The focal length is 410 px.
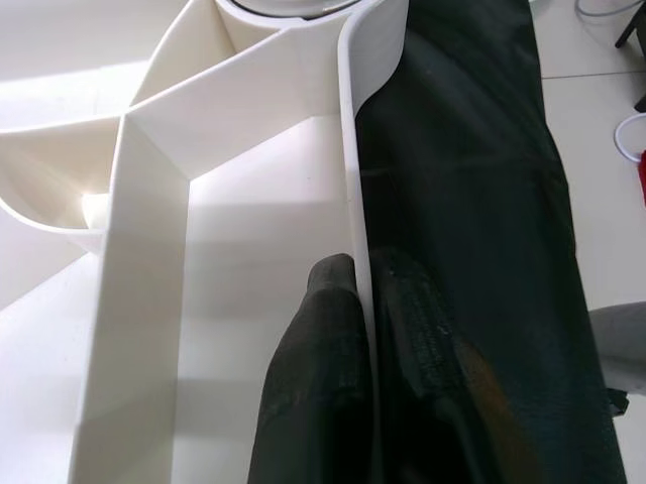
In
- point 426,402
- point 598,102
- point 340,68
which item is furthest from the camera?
point 598,102

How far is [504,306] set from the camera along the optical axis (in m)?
0.110

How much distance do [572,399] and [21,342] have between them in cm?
15.9

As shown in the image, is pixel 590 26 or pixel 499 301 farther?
pixel 590 26

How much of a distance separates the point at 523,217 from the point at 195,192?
105mm

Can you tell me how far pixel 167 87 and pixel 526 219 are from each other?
0.123 m

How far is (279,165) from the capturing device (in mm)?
132

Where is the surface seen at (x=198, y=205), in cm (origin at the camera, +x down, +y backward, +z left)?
(-1.1, -13.3, 4.2)

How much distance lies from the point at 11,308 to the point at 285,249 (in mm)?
96

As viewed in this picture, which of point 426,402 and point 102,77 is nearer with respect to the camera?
point 426,402

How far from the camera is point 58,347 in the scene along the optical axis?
128 millimetres

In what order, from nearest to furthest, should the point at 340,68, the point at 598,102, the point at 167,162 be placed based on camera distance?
the point at 340,68
the point at 167,162
the point at 598,102

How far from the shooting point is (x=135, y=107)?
0.364 feet

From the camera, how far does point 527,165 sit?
0.124 metres

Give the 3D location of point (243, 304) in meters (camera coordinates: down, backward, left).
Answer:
(0.019, -0.119, 0.024)

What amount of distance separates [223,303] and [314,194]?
4.2 cm

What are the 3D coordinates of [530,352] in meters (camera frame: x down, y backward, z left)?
(0.028, -0.100, -0.050)

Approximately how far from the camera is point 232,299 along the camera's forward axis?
12.0 cm

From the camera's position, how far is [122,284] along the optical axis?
0.316ft

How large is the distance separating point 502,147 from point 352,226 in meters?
0.075

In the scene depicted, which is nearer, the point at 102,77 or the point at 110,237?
the point at 110,237

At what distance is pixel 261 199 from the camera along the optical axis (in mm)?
129

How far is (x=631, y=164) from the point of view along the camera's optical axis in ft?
2.420
